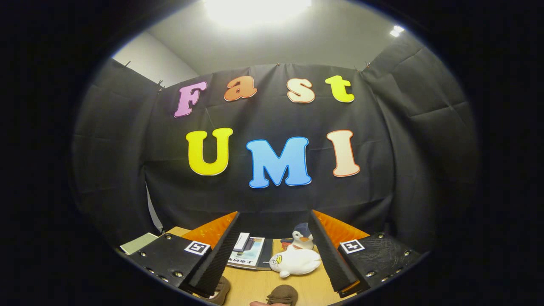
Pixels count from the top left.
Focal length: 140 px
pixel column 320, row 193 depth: 721 mm
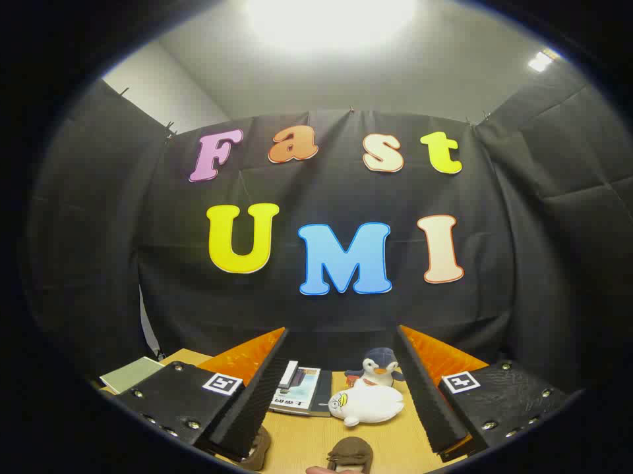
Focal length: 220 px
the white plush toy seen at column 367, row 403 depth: 340 mm
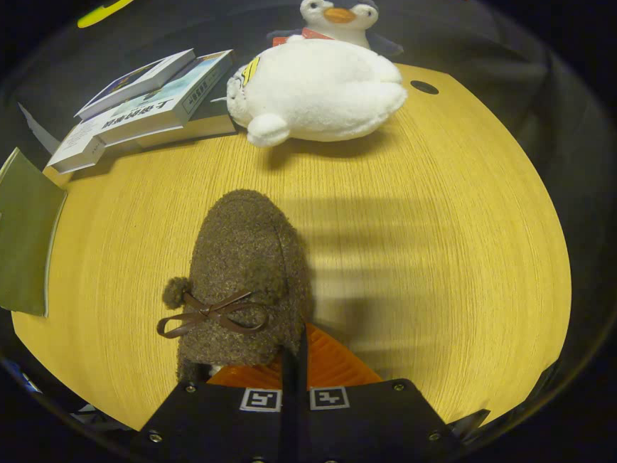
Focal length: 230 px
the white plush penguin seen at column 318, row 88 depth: 165 mm
